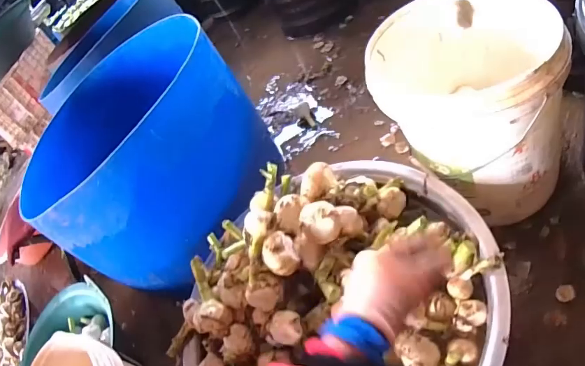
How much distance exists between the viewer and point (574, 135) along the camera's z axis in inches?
30.92

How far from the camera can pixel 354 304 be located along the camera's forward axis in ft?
1.187

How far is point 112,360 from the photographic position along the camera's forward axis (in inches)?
23.03

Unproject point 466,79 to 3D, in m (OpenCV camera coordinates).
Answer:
(0.310, -0.202, 0.740)

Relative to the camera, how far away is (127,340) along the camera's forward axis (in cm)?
108.7

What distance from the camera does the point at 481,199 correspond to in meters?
0.691

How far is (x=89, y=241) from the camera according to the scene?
0.808 m

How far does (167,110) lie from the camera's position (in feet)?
2.437

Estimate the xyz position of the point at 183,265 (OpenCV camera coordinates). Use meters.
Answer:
(-0.222, 0.153, 0.828)

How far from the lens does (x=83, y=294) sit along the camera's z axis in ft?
3.550

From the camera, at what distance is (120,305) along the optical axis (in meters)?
1.168
